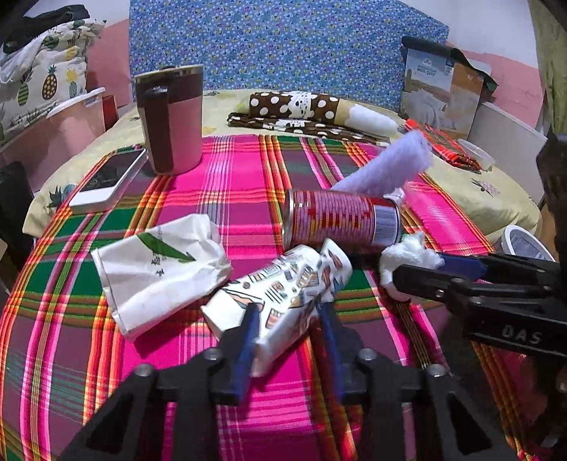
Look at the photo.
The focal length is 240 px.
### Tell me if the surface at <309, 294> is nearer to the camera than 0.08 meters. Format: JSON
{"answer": false}

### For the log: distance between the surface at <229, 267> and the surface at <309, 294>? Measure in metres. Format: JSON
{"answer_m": 0.055}

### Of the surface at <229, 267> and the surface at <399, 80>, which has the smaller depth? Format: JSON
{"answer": "surface at <229, 267>"}

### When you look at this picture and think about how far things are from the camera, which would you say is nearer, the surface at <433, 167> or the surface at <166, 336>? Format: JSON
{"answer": "surface at <166, 336>"}

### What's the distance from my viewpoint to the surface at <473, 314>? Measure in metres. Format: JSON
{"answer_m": 0.072}

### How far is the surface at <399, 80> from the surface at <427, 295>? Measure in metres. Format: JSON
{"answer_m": 1.575}

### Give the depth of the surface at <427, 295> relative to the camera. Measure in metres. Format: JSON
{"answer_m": 0.117}

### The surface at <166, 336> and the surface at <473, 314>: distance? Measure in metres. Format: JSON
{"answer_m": 0.167}

